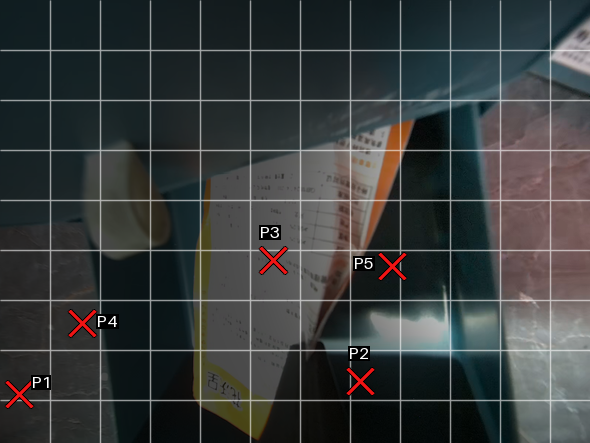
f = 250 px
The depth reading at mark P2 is 15.2 cm.
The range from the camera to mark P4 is 24.4 cm.
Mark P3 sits 10.3 cm from the camera.
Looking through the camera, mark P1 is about 28.5 cm away.
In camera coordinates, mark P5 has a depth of 14.2 cm.
